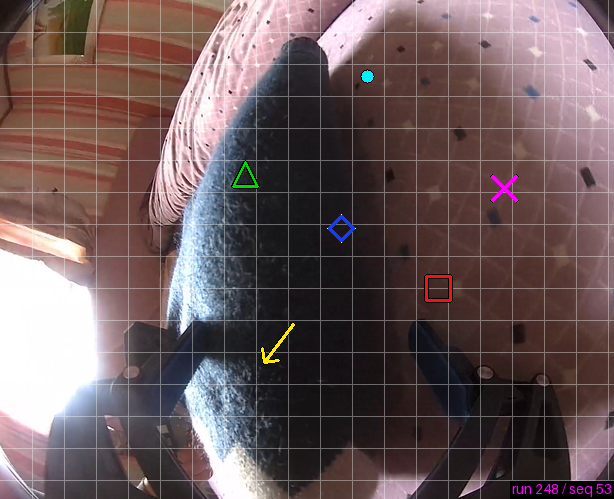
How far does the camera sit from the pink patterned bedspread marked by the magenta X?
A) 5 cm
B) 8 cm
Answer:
B
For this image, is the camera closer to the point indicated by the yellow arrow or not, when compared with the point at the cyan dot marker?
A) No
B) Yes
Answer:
B
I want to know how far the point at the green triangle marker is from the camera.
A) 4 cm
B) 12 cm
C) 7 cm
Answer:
B
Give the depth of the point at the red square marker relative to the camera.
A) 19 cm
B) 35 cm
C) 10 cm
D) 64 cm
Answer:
C
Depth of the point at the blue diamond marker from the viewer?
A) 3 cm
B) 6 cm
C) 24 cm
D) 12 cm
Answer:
D
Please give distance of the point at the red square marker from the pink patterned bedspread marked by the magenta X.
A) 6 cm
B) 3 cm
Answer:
A
